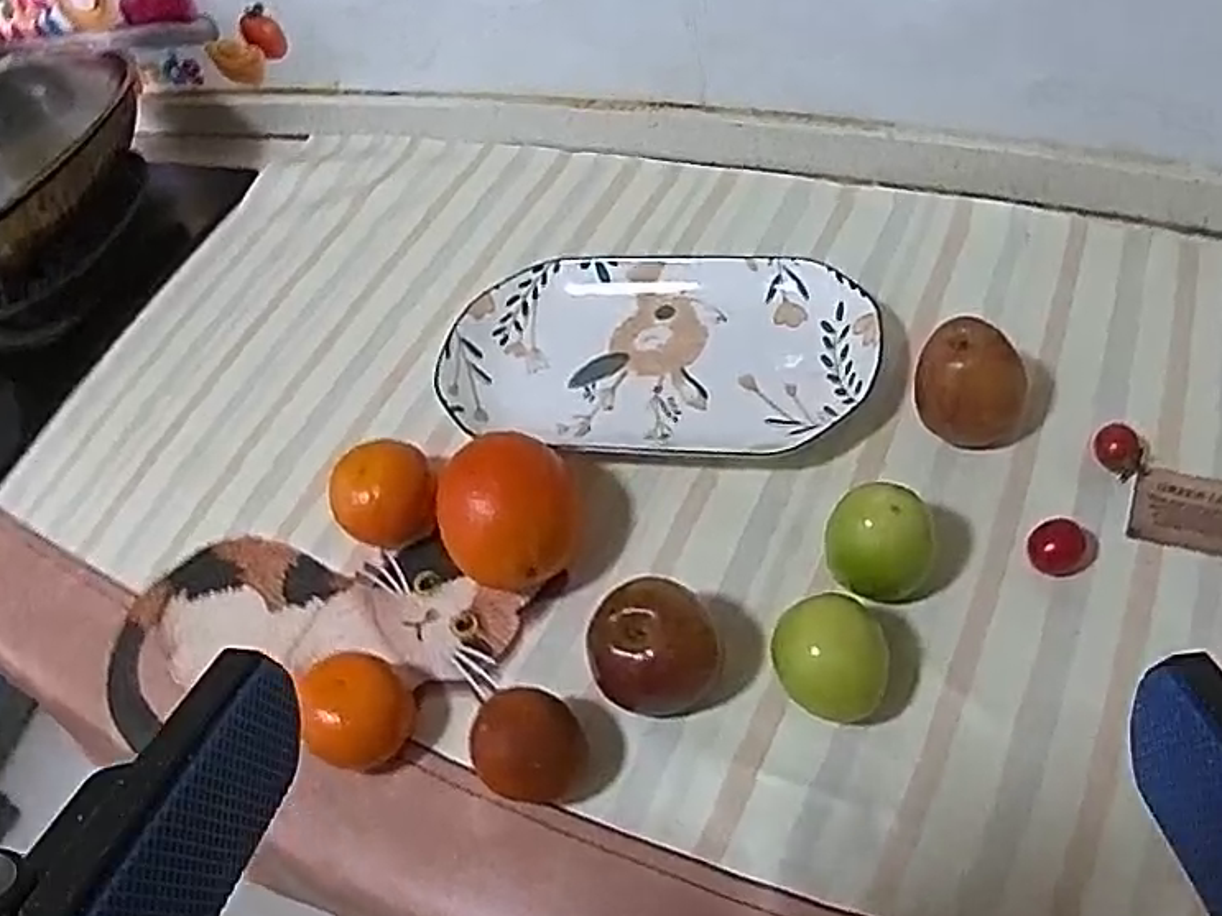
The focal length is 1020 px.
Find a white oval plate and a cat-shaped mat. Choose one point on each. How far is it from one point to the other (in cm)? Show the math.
White oval plate: at (536, 387), depth ≈ 63.7 cm
Cat-shaped mat: at (257, 610), depth ≈ 56.0 cm
Offset across the image ≈ 21.2 cm
Depth offset = 63.7 - 56.0 = 7.7 cm
Straight-line distance = √(offset across the image² + depth offset²) = √(21.2² + 7.7²) = 22.6 cm
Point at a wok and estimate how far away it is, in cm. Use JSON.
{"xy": [4, 176], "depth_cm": 68.7}
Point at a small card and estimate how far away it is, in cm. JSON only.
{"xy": [1198, 518], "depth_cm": 49.9}
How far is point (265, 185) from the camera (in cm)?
88.2
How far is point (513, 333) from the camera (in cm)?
66.8
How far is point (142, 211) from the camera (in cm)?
89.1
